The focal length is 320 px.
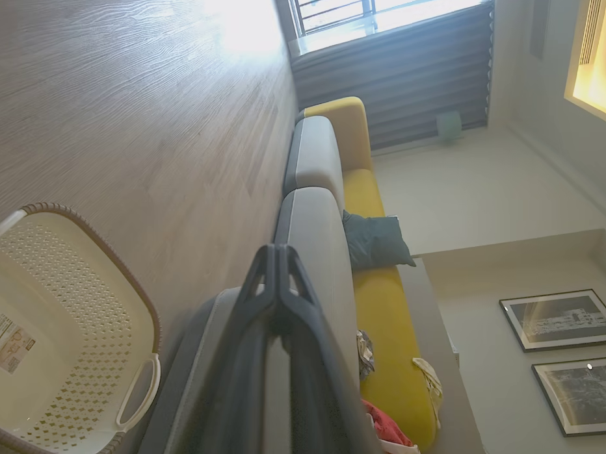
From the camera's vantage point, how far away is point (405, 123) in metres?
3.599

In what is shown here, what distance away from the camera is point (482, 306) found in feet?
7.491

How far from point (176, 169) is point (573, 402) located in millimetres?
2286

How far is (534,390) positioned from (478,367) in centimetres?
29.2

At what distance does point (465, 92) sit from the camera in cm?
335.6

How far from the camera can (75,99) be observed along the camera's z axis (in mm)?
570

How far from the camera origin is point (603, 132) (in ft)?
7.550

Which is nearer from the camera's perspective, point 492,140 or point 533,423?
point 533,423

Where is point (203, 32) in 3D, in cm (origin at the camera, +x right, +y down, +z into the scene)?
(-39.2, -76.8, 119.2)

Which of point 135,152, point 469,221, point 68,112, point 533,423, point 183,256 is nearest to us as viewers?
point 68,112

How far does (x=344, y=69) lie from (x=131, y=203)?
3.117 meters

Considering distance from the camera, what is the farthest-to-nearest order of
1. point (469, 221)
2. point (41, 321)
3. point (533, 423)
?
point (469, 221) → point (533, 423) → point (41, 321)

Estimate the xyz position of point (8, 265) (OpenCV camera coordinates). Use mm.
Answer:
(-404, 53, 405)

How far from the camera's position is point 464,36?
3013 millimetres

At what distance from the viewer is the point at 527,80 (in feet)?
9.781

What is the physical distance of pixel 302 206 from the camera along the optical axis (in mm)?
1707

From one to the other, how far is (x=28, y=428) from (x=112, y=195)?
1.347ft

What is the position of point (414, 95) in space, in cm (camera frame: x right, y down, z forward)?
(119.0, -141.0, 340.8)

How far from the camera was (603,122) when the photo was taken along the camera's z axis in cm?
228.1

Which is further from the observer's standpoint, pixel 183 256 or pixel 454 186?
pixel 454 186

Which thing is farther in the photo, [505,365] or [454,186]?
[454,186]

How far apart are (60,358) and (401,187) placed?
3.046m

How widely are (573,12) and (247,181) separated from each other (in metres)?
2.771
